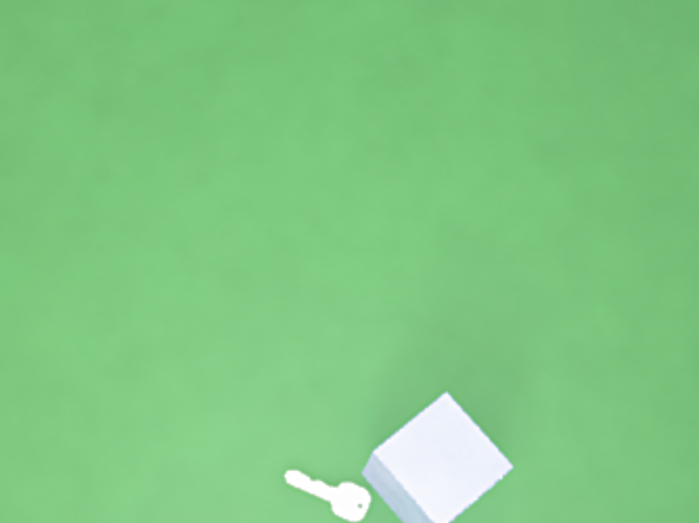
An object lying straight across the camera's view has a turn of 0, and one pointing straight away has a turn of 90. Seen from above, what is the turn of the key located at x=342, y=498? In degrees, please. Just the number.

22

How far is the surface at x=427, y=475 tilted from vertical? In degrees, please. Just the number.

90

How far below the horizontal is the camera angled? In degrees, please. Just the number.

65

